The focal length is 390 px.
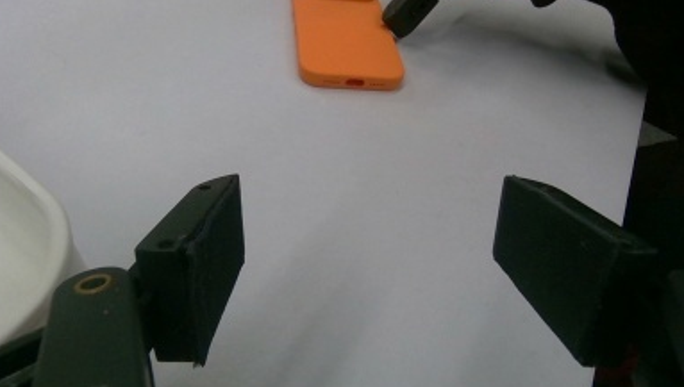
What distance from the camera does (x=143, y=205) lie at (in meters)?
0.187

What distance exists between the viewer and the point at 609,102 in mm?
316

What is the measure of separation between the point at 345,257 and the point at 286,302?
0.037m

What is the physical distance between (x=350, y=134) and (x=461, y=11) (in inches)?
8.53

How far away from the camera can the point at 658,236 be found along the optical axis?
23.8cm

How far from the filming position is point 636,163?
0.981ft

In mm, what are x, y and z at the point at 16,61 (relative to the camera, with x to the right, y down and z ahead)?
(-202, -82, 234)

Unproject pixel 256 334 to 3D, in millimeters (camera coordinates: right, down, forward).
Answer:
(-36, 59, 159)

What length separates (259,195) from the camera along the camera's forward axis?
7.99 inches

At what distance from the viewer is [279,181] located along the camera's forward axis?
21.1 cm

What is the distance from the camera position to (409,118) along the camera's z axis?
0.863 feet

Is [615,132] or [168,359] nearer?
[168,359]

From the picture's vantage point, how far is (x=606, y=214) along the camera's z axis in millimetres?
238

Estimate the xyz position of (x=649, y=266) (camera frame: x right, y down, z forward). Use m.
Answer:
(0.054, 0.013, 0.070)

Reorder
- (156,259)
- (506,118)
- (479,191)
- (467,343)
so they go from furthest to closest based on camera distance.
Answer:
(506,118) → (479,191) → (467,343) → (156,259)

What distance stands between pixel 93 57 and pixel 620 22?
40.0 cm

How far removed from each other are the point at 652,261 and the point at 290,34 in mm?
286

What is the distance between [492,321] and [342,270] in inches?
2.91

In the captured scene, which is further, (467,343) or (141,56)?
(141,56)

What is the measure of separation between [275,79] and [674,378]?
249 mm

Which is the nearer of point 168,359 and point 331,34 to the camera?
point 168,359

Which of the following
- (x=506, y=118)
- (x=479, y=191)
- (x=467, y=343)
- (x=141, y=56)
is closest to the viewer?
(x=467, y=343)

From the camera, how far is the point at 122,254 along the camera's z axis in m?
0.169
